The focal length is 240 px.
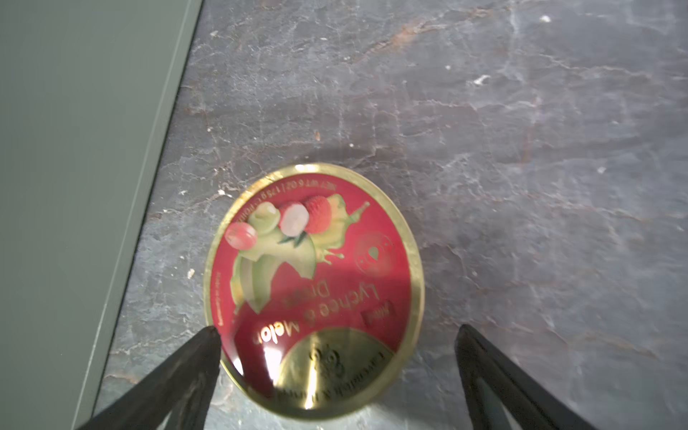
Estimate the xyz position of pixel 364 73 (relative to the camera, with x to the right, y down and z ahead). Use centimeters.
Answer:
(1.8, -8.0, 15.7)

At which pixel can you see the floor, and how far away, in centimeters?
[521, 112], 13.1 centimeters

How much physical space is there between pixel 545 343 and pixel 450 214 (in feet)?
0.224

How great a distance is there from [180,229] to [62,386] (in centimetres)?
11.7

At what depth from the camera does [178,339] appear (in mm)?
157

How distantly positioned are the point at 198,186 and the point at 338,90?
0.386 feet

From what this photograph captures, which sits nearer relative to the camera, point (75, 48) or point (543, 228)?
point (543, 228)

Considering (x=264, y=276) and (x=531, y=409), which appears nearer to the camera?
(x=531, y=409)

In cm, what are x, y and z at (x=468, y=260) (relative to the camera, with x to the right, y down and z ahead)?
(6.8, 2.7, 12.5)

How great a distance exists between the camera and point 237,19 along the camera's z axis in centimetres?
19.3

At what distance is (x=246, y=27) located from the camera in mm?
189

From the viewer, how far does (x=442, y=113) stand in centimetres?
14.1

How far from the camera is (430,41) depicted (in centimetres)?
15.1

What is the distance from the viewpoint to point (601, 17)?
0.426 feet

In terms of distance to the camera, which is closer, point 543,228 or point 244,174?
point 543,228

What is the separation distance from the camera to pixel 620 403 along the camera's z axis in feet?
0.335

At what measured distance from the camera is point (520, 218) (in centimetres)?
12.3

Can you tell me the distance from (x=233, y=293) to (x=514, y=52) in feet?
0.630
